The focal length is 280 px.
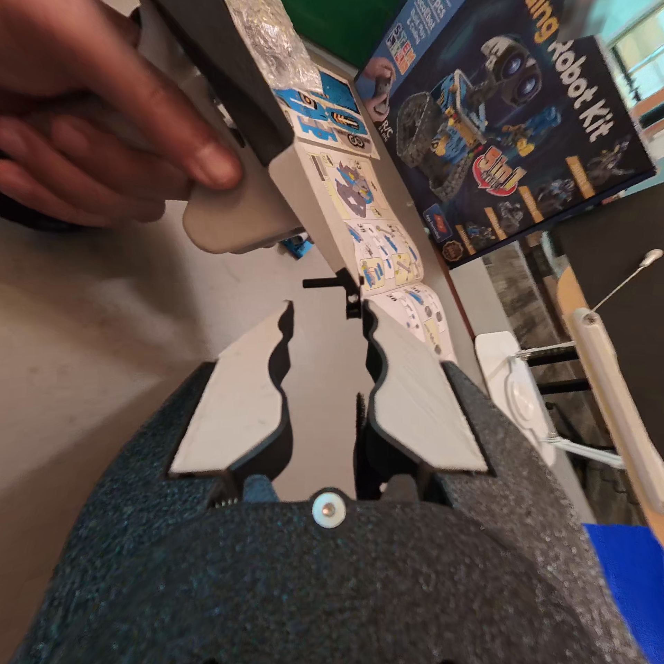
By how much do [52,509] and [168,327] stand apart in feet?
0.321

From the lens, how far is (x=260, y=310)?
217mm

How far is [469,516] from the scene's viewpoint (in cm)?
5.4

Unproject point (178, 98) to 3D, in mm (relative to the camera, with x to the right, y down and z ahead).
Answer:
(-51, -78, 93)

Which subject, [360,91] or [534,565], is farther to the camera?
[360,91]

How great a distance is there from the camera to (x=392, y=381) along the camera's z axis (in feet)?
0.278

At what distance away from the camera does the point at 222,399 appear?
3.12 inches

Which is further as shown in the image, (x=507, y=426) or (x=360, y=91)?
(x=360, y=91)

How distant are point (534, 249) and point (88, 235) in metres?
4.218

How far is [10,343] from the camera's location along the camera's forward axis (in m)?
0.130

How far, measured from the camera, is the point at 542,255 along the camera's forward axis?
3.308m

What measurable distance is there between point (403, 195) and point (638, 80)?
15.758 ft

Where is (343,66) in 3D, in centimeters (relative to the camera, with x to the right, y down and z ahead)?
(1.7, -40.0, 41.9)

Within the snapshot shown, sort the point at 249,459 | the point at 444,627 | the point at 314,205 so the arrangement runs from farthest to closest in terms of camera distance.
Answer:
the point at 314,205, the point at 249,459, the point at 444,627

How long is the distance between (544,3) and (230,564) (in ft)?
1.535

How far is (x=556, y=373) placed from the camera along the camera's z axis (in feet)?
9.175

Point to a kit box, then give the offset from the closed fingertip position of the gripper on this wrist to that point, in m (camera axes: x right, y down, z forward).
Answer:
(503,126), offset (0.199, -0.223, 0.170)

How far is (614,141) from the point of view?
27.0 centimetres
